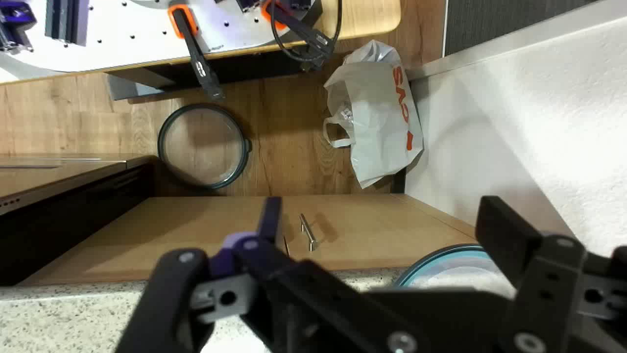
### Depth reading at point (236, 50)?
About 19.1 inches.

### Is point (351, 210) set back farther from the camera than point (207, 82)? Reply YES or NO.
YES

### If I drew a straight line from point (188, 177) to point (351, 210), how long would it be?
Roughly 23.2 inches.

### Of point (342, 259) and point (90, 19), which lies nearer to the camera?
Should be point (90, 19).

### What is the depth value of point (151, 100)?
It's 47.2 inches away.

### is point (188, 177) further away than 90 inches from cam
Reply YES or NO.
NO

